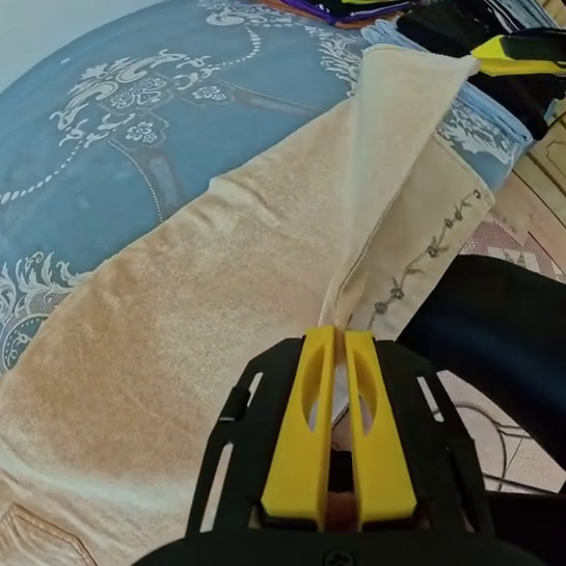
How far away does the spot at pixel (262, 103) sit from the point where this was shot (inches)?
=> About 16.6in.
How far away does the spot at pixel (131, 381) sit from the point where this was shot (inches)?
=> About 9.5in.
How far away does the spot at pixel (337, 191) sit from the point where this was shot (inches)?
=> About 13.3in.
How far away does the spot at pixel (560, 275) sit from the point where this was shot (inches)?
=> About 42.8in.
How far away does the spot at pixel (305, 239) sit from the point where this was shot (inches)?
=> About 12.0in.
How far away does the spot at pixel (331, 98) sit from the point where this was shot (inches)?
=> About 17.3in.
